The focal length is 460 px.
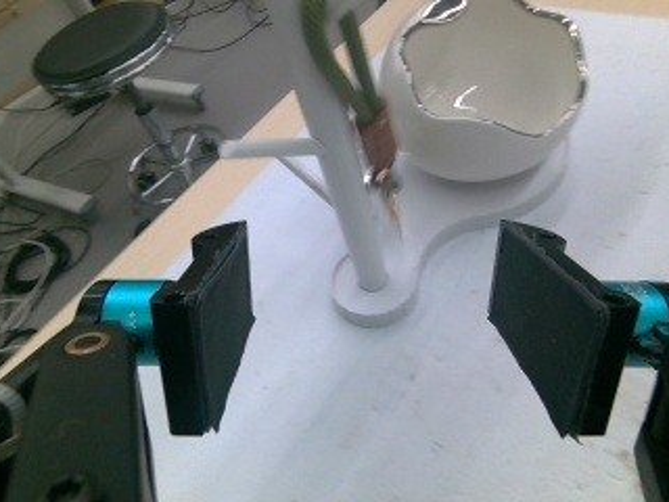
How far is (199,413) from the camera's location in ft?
0.259

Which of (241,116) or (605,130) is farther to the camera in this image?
(241,116)

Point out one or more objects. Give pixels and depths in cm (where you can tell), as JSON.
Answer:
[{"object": "small brown-and-green trinket", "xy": [373, 124]}, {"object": "white stand", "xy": [341, 157], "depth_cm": 20.7}]

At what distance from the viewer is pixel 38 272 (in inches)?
51.48

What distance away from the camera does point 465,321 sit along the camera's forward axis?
11.10 inches

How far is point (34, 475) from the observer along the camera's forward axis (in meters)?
0.048

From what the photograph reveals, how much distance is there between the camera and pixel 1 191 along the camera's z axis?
1579mm

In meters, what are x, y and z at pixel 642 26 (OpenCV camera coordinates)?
(0.290, -0.212, 0.424)

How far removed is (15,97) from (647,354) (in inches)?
98.63

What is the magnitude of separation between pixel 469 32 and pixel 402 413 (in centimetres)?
26.8

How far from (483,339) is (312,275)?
0.125m

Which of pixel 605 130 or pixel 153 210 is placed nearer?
pixel 605 130

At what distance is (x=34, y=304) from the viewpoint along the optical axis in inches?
48.76

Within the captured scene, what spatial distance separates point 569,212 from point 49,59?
1058 mm

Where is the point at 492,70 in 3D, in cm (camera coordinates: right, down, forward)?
(11.8, -13.5, 33.9)

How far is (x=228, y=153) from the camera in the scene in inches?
6.73

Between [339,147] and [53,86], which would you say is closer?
[339,147]

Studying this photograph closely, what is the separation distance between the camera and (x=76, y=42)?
969mm
